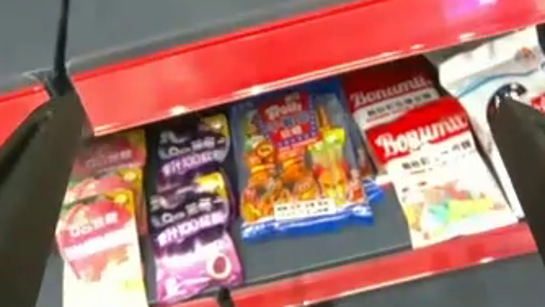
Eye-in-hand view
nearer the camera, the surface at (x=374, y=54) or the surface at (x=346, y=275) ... The surface at (x=374, y=54).
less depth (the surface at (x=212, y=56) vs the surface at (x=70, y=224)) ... The surface at (x=212, y=56).
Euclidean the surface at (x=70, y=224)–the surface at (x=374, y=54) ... 51.7 cm.
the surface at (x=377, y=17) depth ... 30.7 cm.
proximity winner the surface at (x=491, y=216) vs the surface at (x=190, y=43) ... The surface at (x=190, y=43).
